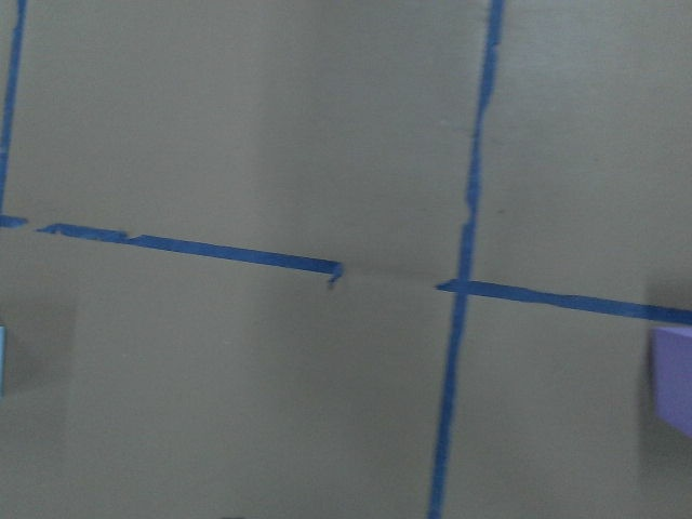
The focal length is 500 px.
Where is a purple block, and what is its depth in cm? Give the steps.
Pixel: (671, 341)
Edges: (672, 328), (672, 425)
Size in the image = 425 - 328 = 97 px
Actual size ≈ 6.3 cm
Depth = focal length · actual size / size in the image = 500 · 6.3 / 97 = 32.5 cm
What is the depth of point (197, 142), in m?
0.397
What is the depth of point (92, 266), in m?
0.409
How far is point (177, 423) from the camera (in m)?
0.393
